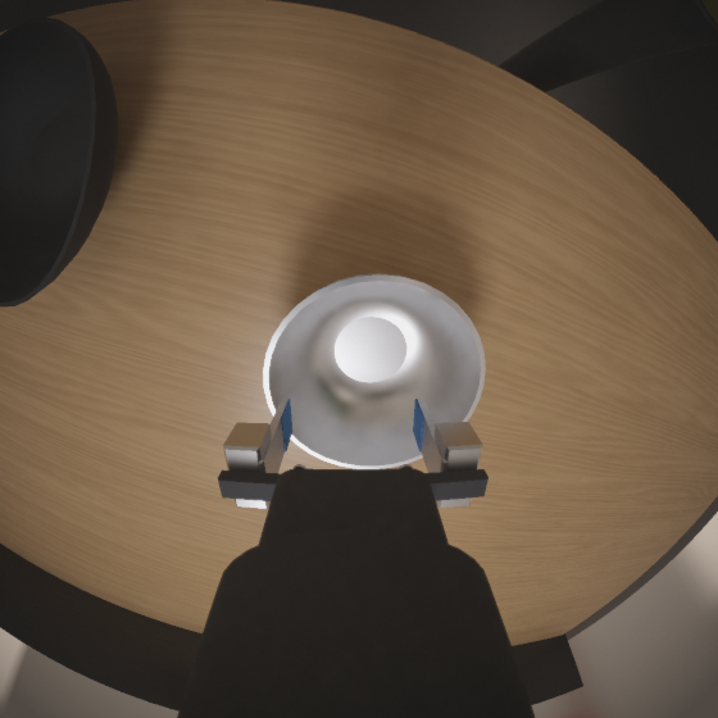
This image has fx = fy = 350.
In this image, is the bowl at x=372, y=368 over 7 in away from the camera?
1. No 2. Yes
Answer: 2
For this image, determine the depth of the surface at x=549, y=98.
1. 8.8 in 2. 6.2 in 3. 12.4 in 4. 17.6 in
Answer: 2
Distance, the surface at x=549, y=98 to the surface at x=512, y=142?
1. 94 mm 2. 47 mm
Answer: 2
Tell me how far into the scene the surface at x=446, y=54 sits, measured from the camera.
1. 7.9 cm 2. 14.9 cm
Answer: 2
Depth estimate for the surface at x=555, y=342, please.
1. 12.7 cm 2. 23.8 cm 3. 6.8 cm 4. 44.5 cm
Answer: 2
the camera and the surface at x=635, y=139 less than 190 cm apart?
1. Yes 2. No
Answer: 1
